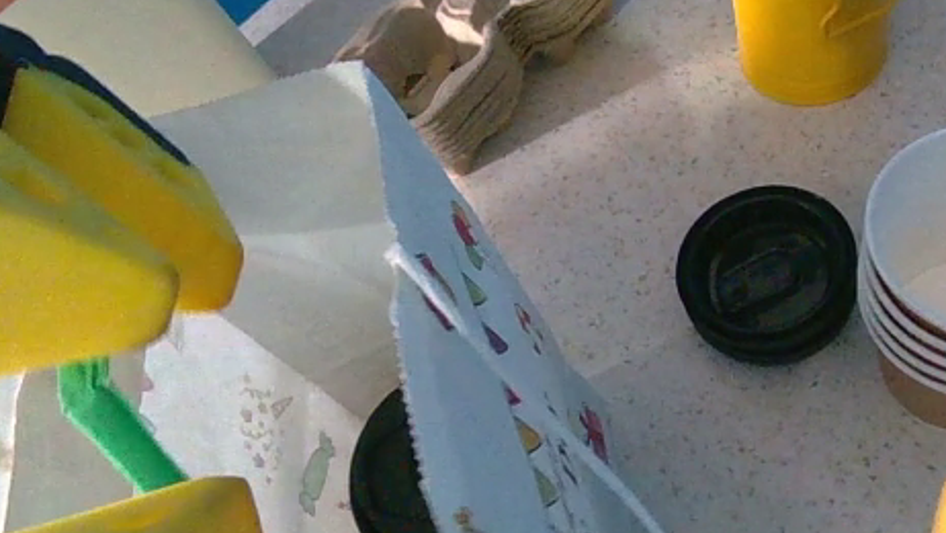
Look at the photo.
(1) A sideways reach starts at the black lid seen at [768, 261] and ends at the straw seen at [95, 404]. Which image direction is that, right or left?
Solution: left
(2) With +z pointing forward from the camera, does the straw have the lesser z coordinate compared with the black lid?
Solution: yes
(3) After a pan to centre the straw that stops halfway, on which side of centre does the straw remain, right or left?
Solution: left
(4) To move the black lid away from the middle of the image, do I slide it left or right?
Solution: right
